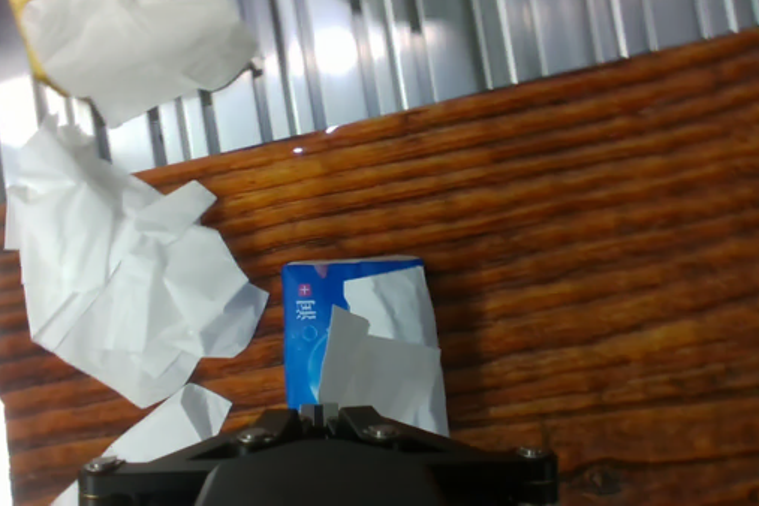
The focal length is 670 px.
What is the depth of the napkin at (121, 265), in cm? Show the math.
Actual span ≈ 20.0 cm
Edges: (7, 196), (248, 342)
Apparent span = √((248 - 7)² + (342 - 196)²) = 282 px
Depth = focal length × actual span / apparent span = 670 × 20.0 / 282 = 47.5 cm
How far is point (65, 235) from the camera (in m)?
0.466
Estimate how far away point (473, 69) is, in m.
0.485
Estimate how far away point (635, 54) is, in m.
0.481
